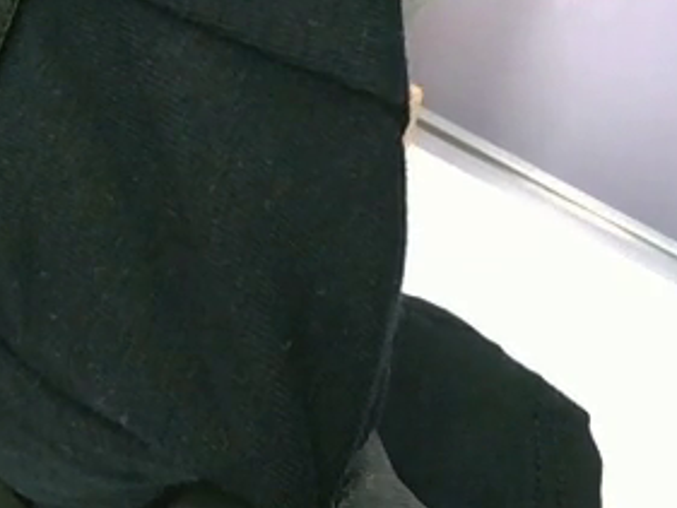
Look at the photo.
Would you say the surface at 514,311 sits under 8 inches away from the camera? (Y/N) N
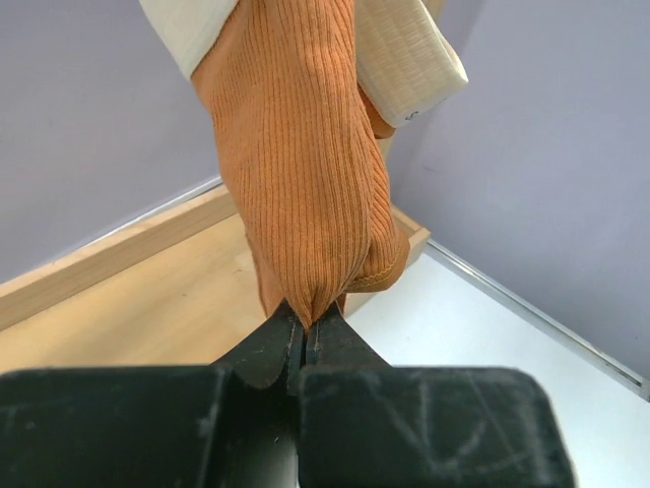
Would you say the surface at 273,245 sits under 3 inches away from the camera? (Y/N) N
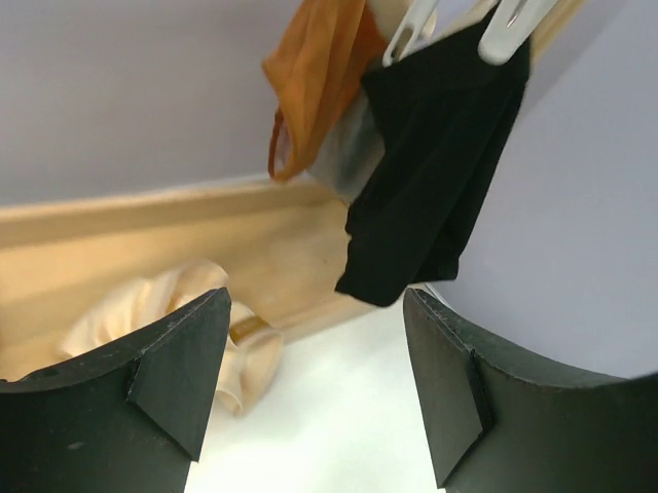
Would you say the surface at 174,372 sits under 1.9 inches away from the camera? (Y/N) N
